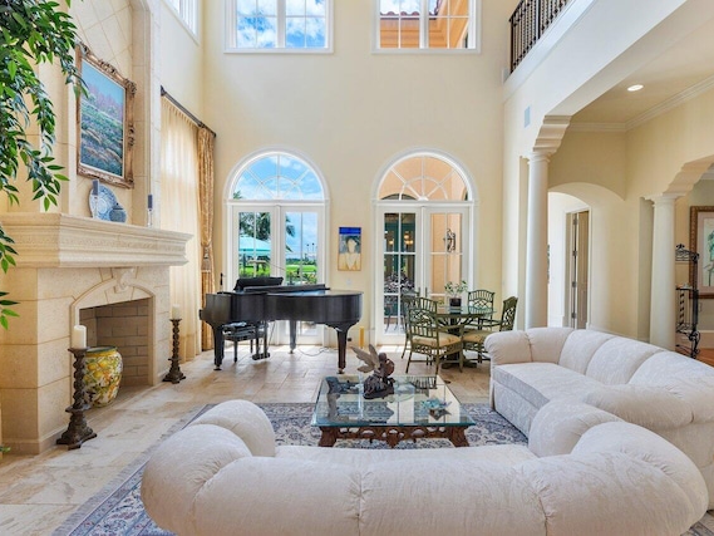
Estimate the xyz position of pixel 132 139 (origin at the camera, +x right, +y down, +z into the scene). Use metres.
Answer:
(-2.43, -1.39, 4.87)

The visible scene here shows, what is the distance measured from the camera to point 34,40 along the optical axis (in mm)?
1431

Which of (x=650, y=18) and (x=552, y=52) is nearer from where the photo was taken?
(x=650, y=18)

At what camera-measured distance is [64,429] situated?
356cm

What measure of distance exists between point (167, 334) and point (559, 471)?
16.5 feet

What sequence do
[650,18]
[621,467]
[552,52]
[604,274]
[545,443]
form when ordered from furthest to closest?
[604,274], [552,52], [650,18], [545,443], [621,467]

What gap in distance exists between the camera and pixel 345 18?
23.8ft

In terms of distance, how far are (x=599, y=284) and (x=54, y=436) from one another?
727 cm

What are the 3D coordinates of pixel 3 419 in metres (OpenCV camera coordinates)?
(-2.57, 1.10, 3.28)

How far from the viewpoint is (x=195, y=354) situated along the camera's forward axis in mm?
6397

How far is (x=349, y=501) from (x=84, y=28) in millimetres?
4684

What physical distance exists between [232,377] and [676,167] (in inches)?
241

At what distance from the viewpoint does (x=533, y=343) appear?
4.22 m

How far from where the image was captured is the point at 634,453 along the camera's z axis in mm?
1407

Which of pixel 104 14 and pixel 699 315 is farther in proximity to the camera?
pixel 699 315

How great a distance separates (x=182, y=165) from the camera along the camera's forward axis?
626 cm

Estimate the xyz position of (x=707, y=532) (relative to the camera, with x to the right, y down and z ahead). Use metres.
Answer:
(1.83, 1.38, 2.30)

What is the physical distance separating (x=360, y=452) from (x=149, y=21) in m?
5.06

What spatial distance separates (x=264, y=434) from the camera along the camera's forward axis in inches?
82.3

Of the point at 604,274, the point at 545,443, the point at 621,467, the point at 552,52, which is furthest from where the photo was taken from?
the point at 604,274

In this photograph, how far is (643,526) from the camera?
1.17 metres

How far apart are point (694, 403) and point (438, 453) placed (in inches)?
55.4

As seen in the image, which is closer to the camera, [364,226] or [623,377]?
[623,377]
